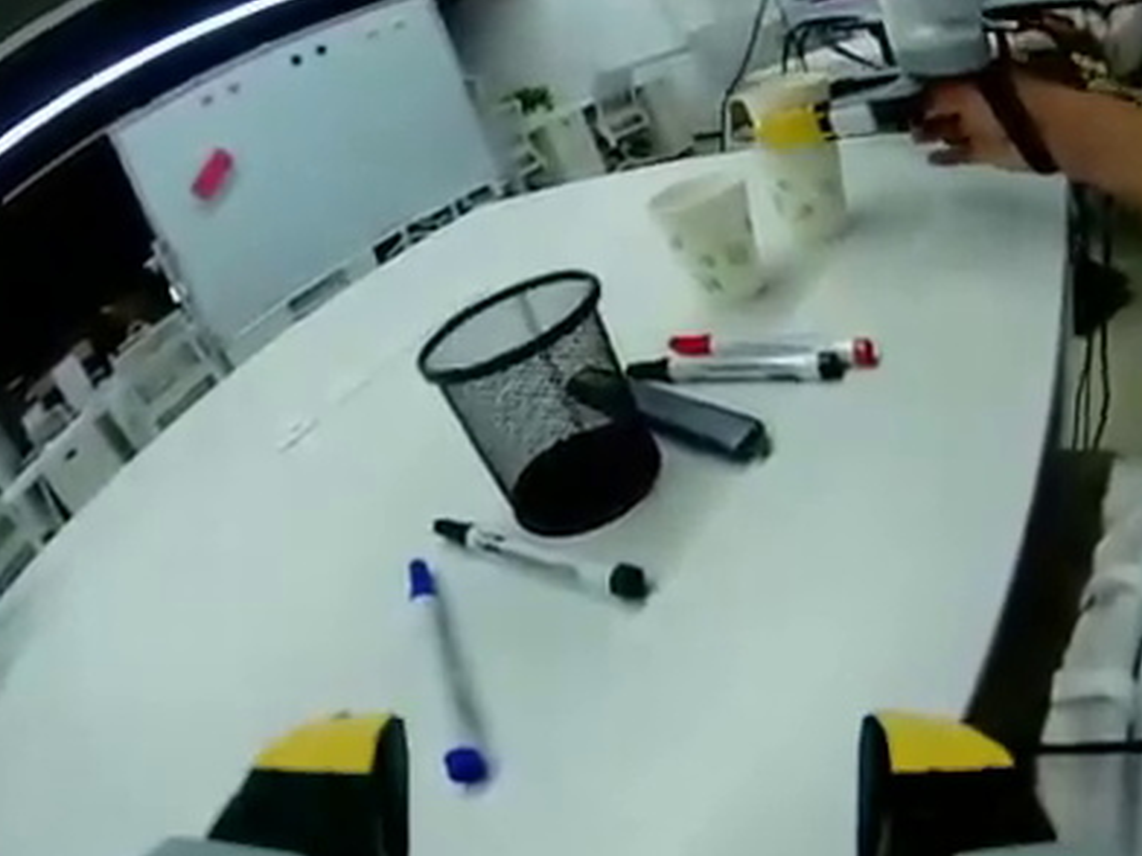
Query: At the same distance, could all of the whiteboard at pixel (x=348, y=123) be captured in a frame sized to just contain the paper cup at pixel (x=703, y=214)?
[a] no [b] yes
Result: [a] no
Query: Suppose the whiteboard at pixel (x=348, y=123) gets the label 'larger item' and the paper cup gets 'smaller item'. Is that labeling mistaken?
[a] yes [b] no
Result: [b] no
Query: A vertical line starts at the photo's centre and slides sideways. To cross the whiteboard at pixel (x=348, y=123) before reaching a side edge, which way should it slide, left or right?
[a] left [b] right
Result: [a] left
